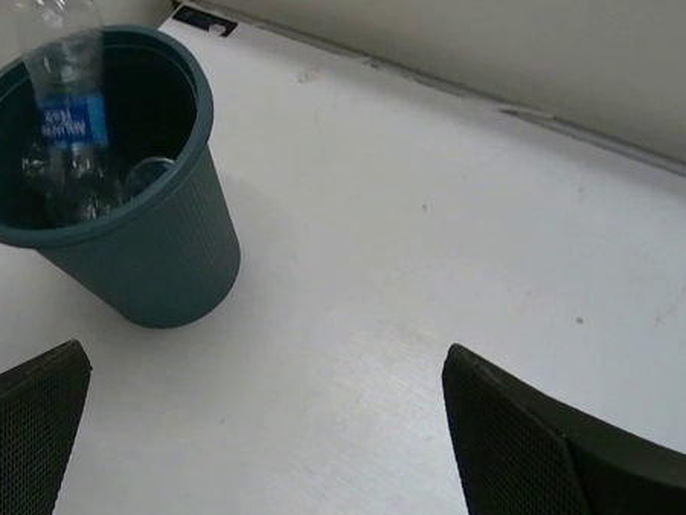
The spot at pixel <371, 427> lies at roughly 583mm from the camera.
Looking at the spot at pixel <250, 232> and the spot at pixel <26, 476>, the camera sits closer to the spot at pixel <26, 476>.
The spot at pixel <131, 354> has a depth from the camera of 641mm.
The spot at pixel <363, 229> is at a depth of 699mm.
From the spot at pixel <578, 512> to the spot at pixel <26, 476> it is 97mm.
